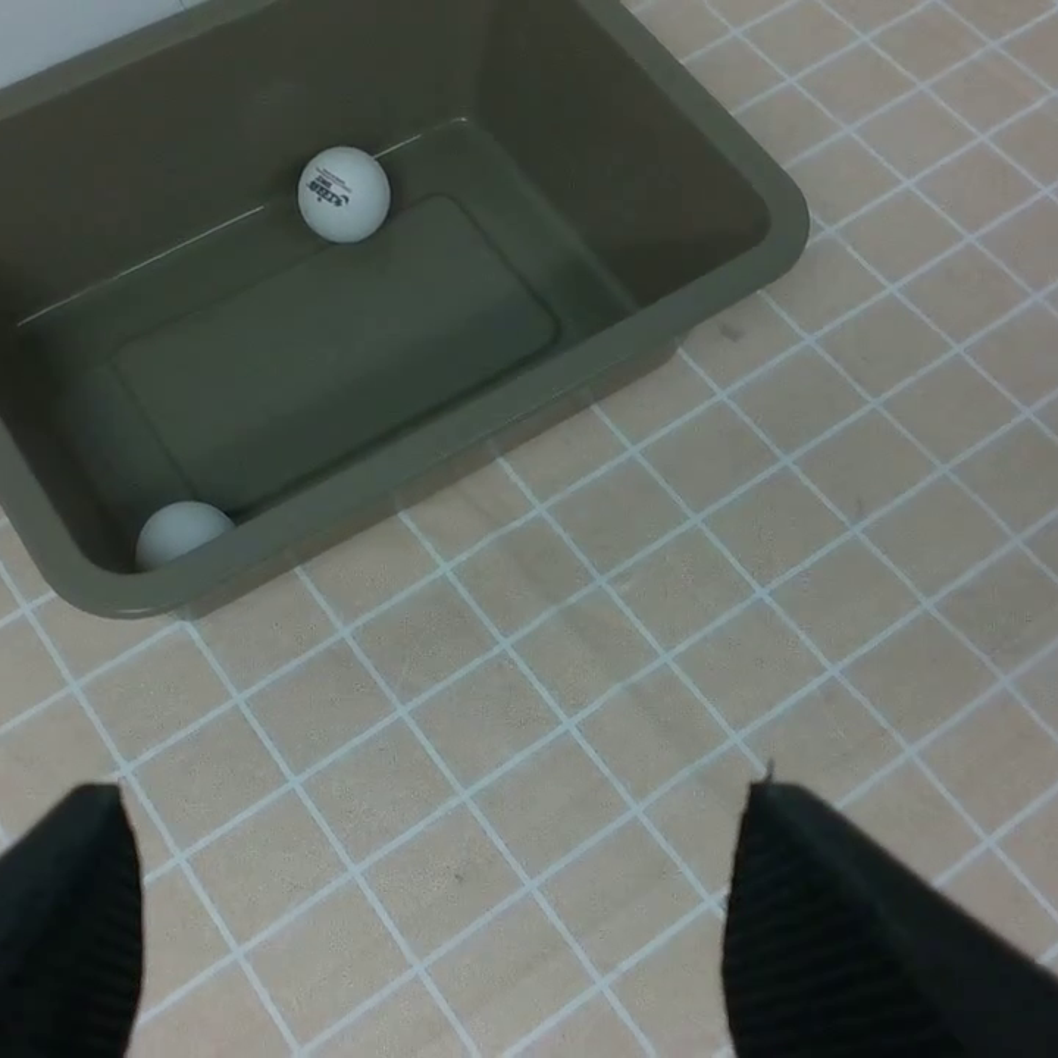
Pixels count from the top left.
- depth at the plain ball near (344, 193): 56.7 cm
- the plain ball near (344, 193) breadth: 4.0 cm
